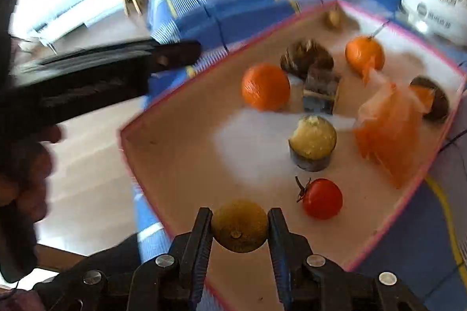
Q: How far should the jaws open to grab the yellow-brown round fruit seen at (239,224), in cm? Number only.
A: 2.6
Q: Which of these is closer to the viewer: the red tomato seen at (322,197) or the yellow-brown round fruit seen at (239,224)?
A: yellow-brown round fruit
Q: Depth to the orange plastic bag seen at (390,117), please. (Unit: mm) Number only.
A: 131
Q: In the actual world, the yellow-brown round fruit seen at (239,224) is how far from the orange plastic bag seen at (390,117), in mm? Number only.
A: 112
